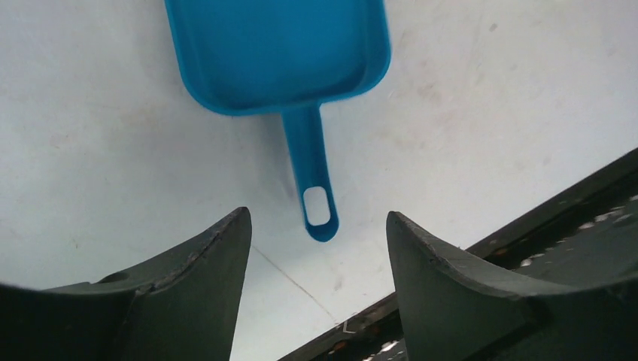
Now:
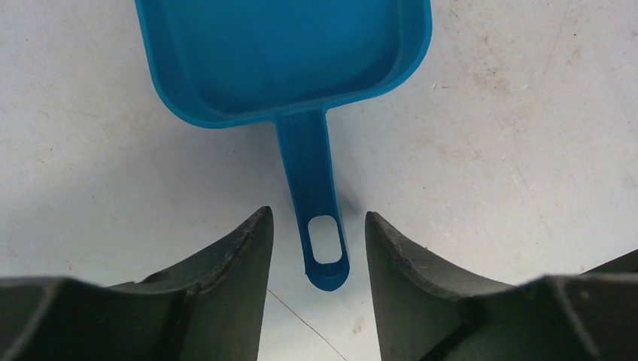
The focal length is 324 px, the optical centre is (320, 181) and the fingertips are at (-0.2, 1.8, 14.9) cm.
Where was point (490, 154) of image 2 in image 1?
[431, 145]
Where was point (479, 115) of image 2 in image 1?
[422, 117]
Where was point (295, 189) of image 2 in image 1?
[295, 166]
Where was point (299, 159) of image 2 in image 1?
[299, 144]
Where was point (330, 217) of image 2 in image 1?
[321, 188]
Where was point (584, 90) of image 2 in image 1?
[487, 103]
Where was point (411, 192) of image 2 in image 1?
[377, 172]
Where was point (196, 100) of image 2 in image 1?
[210, 98]
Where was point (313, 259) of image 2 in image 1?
[307, 221]
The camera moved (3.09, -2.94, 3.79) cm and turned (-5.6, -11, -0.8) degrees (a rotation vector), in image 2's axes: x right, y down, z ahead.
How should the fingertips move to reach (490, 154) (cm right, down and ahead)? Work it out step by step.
Match in image 1: (431, 145)
Lens distortion: small
Without the rotation = (431, 145) rotated by (5.6, 11, 0.8) degrees = (510, 110)
Parallax in y = 110 - 154 = -44 px
Pixels from centre = 110 - 181 = -71 px
Depth = (focal length * move down - pixels from centre * move ahead) / parallax = (324 * (-2.94) - (-71) * 3.79) / (-44) = (-952.56 - (-269.09)) / (-44) = -683.47 / (-44) = 15.5 cm
Right of the camera = (x - centre x) * depth / focal length = (490 - 320) * 15.5 / 324 = 8.1 cm
Down from the camera = (y - centre y) * depth / focal length = (154 - 181) * 15.5 / 324 = -1.3 cm
From the fingertips = (right, down, depth) - fingertips = (8.1, -1.3, 15.5) - (-0.2, 1.8, 14.9) = (8.3, -3.1, 0.6) cm
Between the fingers? no
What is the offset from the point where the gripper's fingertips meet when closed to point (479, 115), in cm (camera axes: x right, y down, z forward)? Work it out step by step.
Match in image 1: (422, 117)
Lens distortion: small
Without the rotation = (422, 117) rotated by (5.6, 11, 0.8) degrees = (501, 78)
Parallax in y = 78 - 115 = -37 px
Pixels from centre = 78 - 181 = -103 px
Depth = (focal length * move down - pixels from centre * move ahead) / parallax = (324 * (-2.94) - (-103) * 3.79) / (-37) = (-952.56 - (-390.37)) / (-37) = -562.19 / (-37) = 15.2 cm
Right of the camera = (x - centre x) * depth / focal length = (479 - 320) * 15.2 / 324 = 7.5 cm
Down from the camera = (y - centre y) * depth / focal length = (115 - 181) * 15.2 / 324 = -3.1 cm
From the fingertips = (right, down, depth) - fingertips = (7.5, -3.1, 15.2) - (-0.2, 1.8, 14.9) = (7.7, -4.9, 0.3) cm
Between the fingers? no
